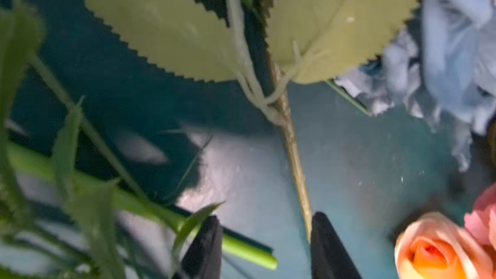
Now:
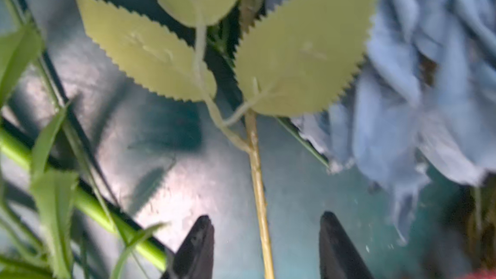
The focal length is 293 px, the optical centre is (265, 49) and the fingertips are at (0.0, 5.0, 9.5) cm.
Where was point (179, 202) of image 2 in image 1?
[220, 177]
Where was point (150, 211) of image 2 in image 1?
[192, 192]
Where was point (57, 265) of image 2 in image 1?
[111, 276]
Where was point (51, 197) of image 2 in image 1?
[91, 213]
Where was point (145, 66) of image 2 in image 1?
[167, 48]
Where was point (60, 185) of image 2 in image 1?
[100, 198]
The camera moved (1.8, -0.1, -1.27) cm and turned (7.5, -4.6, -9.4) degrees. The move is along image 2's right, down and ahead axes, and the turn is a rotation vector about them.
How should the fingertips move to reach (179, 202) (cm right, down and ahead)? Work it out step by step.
In image 1: (220, 177)
Lens distortion: small
With the camera's turn undone = (220, 177) rotated by (-7.5, 4.6, 9.4) degrees = (217, 216)
Shift in x = 217 - 179 = 38 px
Pixels from centre = 217 - 265 = -48 px
Depth = (focal length × move right - pixels from centre × move ahead) / shift = (293 × 1.8 - (-48) × (-1.27)) / 38 = (527.4 - 60.96) / 38 = 466.44 / 38 = 12.3 cm
Right of the camera ≈ -3.6 cm
Down from the camera ≈ 6.0 cm
From the fingertips = (right, down, depth) - fingertips = (-3.6, 6.0, 12.3) - (0.0, 5.0, 9.5) = (-3.6, 1.0, 2.8) cm
Between the fingers? no
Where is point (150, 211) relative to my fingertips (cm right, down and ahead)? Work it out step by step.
In image 1: (192, 192)
Lens distortion: small
With the camera's turn undone = (192, 192) rotated by (-7.5, 4.6, 9.4) degrees = (185, 226)
Shift in x = 185 - 150 = 35 px
Pixels from centre = 185 - 265 = -80 px
Depth = (focal length × move right - pixels from centre × move ahead) / shift = (293 × 1.8 - (-80) × (-1.27)) / 35 = (527.4 - 101.6) / 35 = 425.8 / 35 = 12.2 cm
Right of the camera ≈ -4.8 cm
Down from the camera ≈ 6.3 cm
From the fingertips = (right, down, depth) - fingertips = (-4.8, 6.3, 12.2) - (0.0, 5.0, 9.5) = (-4.8, 1.3, 2.7) cm
Between the fingers? no
